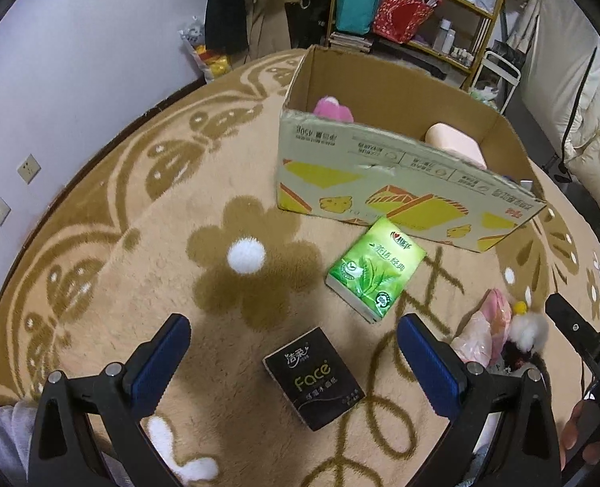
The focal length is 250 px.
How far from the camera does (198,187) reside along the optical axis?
0.765 ft

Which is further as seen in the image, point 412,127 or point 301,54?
point 301,54

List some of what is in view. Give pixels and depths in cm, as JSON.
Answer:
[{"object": "black tissue pack", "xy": [314, 378], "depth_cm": 14.7}]

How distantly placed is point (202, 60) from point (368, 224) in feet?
3.719

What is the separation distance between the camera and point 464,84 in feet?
2.510

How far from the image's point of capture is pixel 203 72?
93.4 cm

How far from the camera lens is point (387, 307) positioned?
0.558 feet

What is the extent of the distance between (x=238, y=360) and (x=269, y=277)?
0.233ft

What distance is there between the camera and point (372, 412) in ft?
0.506

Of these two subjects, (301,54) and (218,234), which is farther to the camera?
(301,54)

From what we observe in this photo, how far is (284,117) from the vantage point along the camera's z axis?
0.441ft

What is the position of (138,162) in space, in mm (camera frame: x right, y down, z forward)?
(-210, -107, 260)

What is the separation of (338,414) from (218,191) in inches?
8.73

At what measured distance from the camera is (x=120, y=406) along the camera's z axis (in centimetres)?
4.2

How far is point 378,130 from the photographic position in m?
0.129

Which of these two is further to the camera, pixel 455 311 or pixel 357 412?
pixel 455 311

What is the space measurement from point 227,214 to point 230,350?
0.400ft

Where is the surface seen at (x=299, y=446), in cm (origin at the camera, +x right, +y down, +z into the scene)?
(0.1, 15.0, 13.7)
